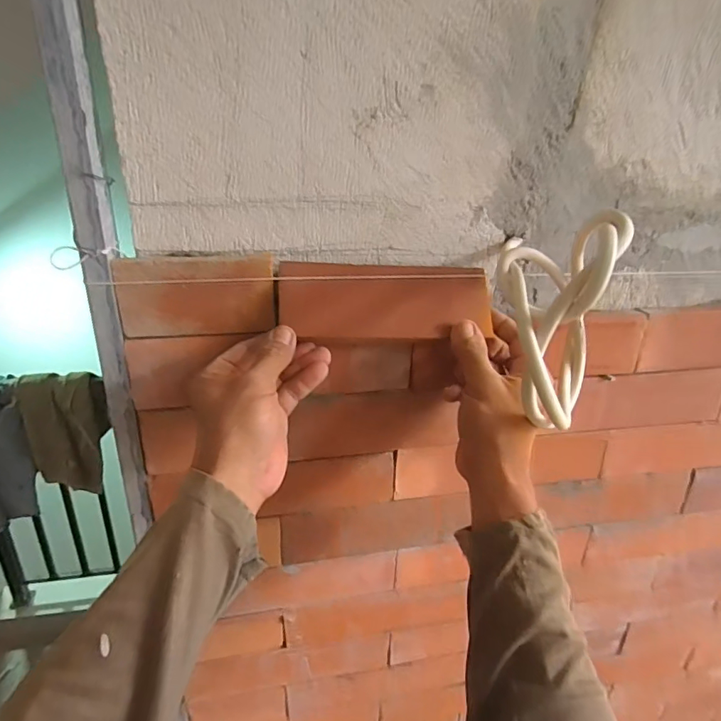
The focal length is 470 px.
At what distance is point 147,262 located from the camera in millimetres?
345

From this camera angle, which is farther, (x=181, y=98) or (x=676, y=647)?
(x=676, y=647)

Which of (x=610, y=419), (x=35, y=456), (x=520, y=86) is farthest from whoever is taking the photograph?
(x=35, y=456)

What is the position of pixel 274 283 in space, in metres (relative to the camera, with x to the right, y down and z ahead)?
(-0.067, -0.060, 0.366)

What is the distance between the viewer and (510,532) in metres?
0.324

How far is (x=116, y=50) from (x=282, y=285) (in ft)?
0.610

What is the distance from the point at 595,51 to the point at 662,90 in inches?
2.78

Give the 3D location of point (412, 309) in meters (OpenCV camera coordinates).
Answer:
(0.042, -0.041, 0.379)

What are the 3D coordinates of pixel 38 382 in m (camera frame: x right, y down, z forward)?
(-0.931, 0.065, 1.357)

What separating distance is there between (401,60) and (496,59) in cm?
7.4

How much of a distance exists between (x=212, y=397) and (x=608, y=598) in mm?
583

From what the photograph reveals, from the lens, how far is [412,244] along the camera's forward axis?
39.9cm

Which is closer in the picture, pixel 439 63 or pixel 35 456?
pixel 439 63

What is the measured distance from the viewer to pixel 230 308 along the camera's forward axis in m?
0.364

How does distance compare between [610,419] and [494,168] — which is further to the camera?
[610,419]

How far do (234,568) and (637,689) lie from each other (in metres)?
0.753

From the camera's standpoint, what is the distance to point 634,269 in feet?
1.474

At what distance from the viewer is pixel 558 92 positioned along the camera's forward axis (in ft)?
1.221

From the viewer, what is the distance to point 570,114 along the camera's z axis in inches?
15.00

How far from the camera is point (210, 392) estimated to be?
0.309 m

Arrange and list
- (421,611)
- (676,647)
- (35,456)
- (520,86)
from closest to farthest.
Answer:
(520,86), (421,611), (676,647), (35,456)

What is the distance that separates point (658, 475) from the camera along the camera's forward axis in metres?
0.529

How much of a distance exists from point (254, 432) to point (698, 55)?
1.492 feet
